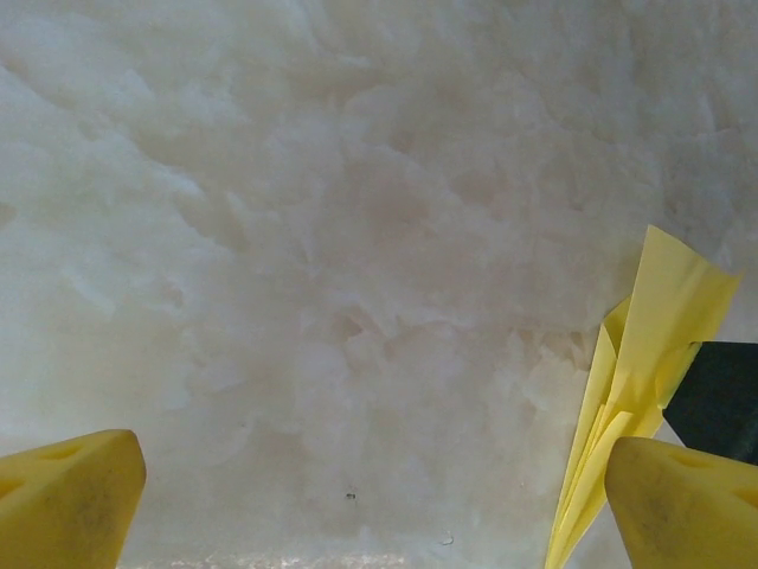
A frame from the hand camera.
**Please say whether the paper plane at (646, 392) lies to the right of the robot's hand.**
yes

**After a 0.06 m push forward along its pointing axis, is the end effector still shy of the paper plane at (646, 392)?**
yes

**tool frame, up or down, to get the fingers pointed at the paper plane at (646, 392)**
down

